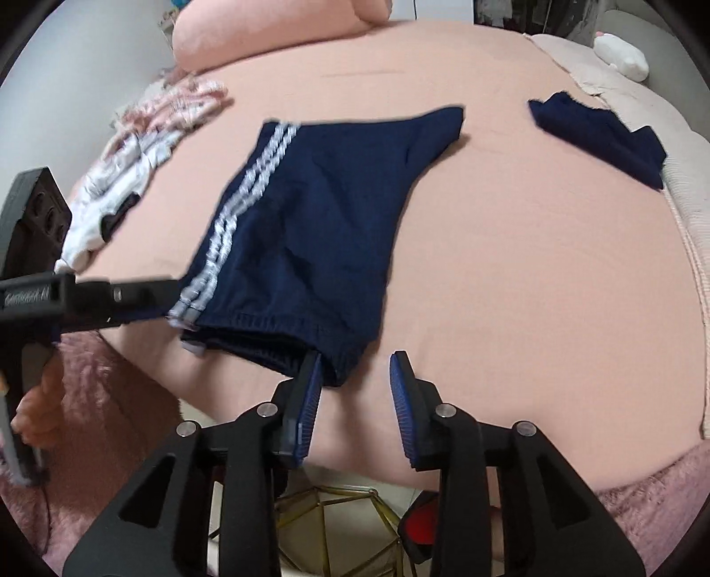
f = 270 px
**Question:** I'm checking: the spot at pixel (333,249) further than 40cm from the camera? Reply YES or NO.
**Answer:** NO

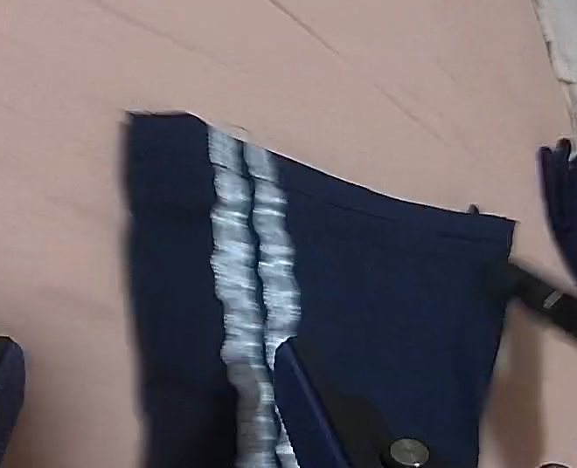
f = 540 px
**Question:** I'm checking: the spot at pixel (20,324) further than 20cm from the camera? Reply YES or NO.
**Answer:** NO

